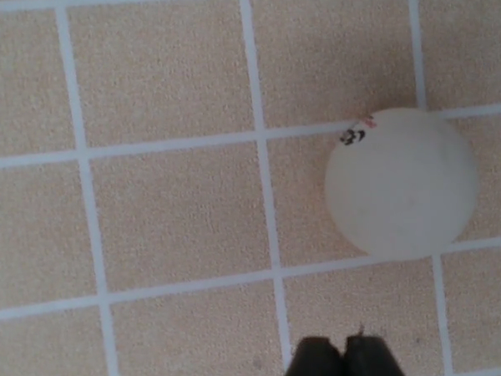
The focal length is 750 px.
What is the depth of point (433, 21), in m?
0.214
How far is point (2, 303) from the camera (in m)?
0.197
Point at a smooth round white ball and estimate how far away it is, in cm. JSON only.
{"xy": [402, 176], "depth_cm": 17.8}
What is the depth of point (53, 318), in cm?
20.0
